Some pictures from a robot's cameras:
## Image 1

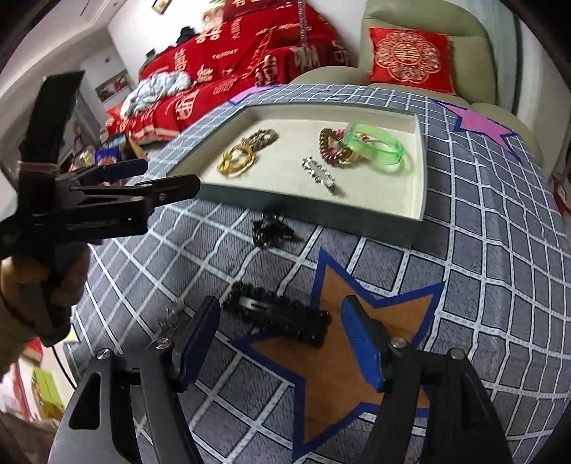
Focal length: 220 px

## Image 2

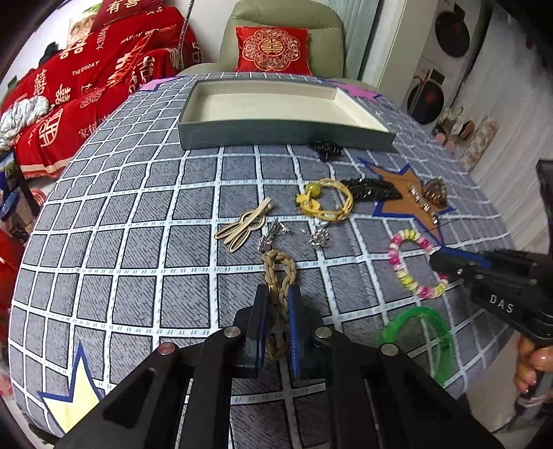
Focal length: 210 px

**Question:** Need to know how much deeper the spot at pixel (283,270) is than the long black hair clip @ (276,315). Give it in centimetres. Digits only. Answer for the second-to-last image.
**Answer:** 2.5

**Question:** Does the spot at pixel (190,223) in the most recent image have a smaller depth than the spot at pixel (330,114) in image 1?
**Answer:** yes

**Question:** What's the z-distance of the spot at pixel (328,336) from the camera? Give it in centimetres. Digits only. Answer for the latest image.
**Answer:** 7.1

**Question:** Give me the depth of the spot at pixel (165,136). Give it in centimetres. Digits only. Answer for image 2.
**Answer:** 22.9

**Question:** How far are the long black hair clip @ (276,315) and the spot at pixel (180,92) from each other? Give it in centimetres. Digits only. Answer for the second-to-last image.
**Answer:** 208.1

